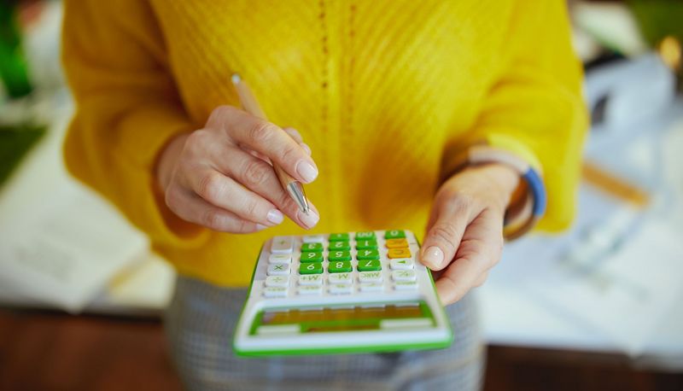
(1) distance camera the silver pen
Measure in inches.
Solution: 18.1
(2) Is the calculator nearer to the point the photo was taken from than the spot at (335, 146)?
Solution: Yes.
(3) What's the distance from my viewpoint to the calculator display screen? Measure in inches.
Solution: 16.6
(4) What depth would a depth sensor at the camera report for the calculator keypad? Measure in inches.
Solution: 18.0
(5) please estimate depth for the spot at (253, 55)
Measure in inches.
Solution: 21.1
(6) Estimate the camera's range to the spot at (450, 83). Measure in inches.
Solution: 22.2
